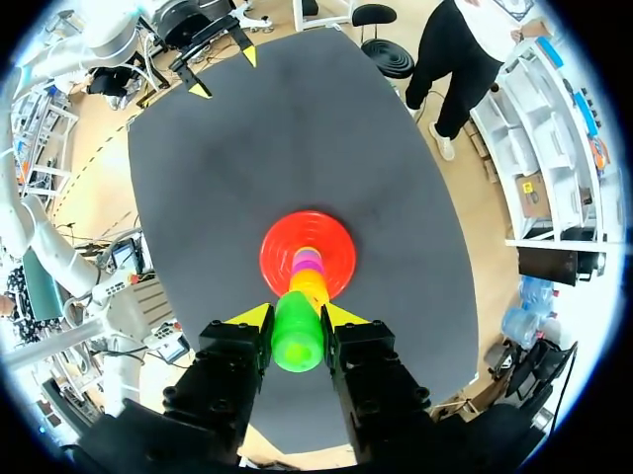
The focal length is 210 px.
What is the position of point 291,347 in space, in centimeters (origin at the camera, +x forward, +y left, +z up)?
(10.3, 0.7, -6.5)

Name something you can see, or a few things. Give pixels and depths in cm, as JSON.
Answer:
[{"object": "green cylinder", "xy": [298, 335], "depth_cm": 10.6}]

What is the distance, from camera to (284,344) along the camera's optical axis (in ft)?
0.341

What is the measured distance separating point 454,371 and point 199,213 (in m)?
0.762

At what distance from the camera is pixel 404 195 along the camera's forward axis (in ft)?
1.228

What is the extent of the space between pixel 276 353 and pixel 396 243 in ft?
1.099

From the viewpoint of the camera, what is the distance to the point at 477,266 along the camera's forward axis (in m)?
1.060

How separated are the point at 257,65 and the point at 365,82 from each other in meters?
0.262

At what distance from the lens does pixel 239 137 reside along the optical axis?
387 mm

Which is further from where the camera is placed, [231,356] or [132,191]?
[132,191]

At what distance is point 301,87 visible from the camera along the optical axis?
38.2 cm

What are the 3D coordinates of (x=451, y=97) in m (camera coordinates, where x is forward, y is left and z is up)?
(0.666, -0.713, 0.649)

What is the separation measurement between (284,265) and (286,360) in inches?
10.09

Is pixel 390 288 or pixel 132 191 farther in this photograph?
pixel 132 191

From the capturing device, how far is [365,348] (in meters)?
0.088

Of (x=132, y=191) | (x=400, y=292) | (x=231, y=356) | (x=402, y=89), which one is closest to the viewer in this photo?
(x=231, y=356)

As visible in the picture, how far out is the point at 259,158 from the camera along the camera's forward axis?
0.386 meters

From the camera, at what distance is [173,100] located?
1.285 feet
